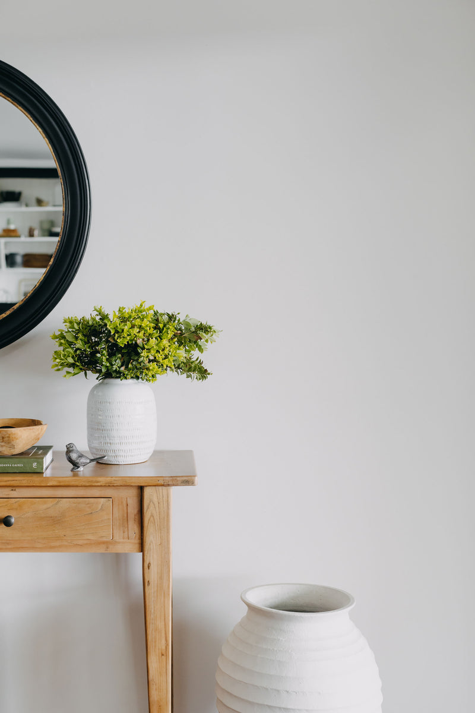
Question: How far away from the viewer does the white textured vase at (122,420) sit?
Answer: About 2.12 m.

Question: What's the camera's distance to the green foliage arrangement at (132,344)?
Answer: About 2.12 m.

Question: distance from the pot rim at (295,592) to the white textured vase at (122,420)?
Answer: About 0.67 m.

